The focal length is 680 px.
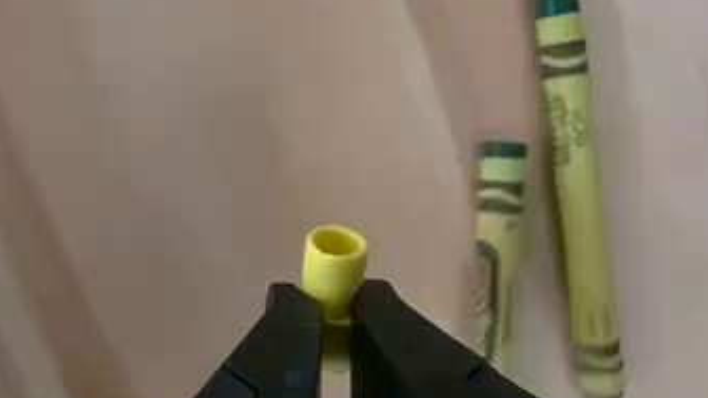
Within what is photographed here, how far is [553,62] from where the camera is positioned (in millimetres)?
137

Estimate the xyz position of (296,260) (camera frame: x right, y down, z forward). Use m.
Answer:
(-0.012, 0.013, 0.140)

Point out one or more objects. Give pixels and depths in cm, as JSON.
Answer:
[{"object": "yellow crayon", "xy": [331, 266], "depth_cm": 9.7}]

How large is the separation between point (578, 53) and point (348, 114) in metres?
0.045

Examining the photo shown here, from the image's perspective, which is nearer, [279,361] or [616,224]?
[279,361]

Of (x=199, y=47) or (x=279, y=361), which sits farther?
(x=199, y=47)

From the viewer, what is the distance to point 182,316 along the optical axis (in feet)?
0.454

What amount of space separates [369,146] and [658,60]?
61 mm

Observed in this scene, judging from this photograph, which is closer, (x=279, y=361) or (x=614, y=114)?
(x=279, y=361)

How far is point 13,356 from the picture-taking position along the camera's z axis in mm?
134

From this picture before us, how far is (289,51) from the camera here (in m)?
0.135

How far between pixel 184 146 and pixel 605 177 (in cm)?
8.6

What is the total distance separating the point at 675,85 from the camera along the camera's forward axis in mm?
147

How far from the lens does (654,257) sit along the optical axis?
0.151m

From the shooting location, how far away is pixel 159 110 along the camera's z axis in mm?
132

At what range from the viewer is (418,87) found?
139mm

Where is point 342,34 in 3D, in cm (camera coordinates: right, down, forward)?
(-0.3, -3.3, 13.6)

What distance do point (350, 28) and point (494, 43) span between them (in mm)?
29
